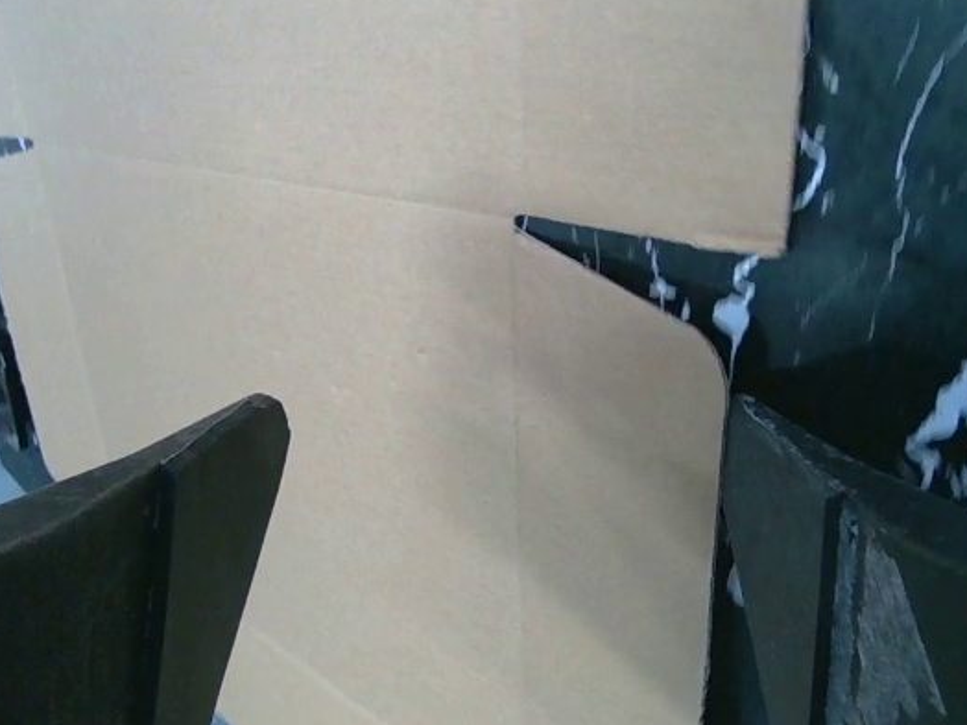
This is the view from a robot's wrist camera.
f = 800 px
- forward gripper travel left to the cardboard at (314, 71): 94 millimeters.
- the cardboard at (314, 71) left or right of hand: Left.
